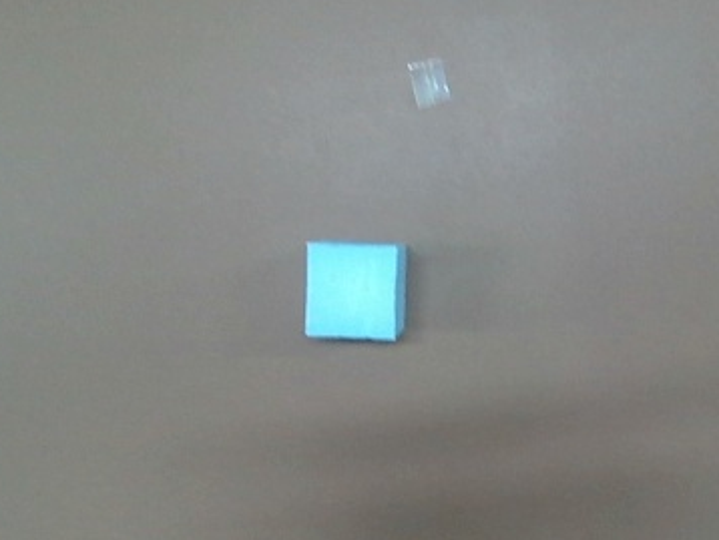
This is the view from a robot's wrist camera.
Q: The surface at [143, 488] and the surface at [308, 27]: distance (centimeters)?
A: 36.1 centimeters
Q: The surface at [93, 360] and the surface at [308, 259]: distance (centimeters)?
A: 18.0 centimeters
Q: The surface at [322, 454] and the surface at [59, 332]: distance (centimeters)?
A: 21.5 centimeters
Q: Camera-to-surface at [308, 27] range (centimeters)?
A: 55.8 centimeters
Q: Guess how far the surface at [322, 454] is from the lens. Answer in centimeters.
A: 58.0 centimeters
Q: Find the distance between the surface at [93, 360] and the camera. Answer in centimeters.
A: 60.3 centimeters
